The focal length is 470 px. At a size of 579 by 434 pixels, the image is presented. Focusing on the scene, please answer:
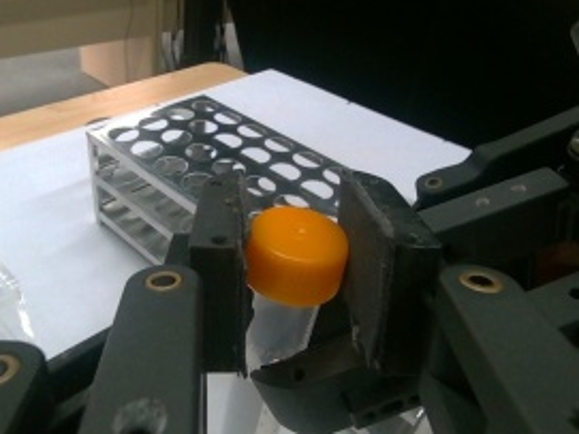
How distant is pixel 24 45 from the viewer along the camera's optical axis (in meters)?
1.391

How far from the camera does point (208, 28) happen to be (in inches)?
57.41

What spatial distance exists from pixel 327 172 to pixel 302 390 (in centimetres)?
19.3

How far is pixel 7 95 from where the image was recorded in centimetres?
185.0

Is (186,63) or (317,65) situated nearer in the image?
(317,65)

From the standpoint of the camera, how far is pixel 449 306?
7.1 cm

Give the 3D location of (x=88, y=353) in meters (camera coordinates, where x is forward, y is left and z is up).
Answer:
(0.068, 0.031, -0.021)

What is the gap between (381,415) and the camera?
0.110 metres

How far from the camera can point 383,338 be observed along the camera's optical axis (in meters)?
0.082

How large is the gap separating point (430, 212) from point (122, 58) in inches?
75.00

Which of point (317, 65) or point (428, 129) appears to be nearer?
point (428, 129)

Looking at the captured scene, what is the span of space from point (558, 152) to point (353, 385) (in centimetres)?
9.1

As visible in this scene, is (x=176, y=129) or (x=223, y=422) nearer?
(x=223, y=422)

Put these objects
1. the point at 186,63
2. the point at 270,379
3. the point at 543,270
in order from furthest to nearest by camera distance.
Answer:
the point at 186,63 → the point at 543,270 → the point at 270,379

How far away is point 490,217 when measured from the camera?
127 millimetres

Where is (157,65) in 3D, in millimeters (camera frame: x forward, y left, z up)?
(1779, 525, 601)

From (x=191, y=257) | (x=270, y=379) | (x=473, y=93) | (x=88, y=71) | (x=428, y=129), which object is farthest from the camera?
(x=88, y=71)

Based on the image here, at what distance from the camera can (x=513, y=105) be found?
3.328ft

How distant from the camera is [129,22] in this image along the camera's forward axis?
1.619m

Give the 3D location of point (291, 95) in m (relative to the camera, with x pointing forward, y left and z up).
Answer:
(0.556, -0.002, 0.146)

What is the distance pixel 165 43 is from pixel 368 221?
1.898 meters

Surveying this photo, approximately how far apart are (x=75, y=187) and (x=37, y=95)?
1864 mm

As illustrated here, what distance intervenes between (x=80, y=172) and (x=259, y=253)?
32.4cm
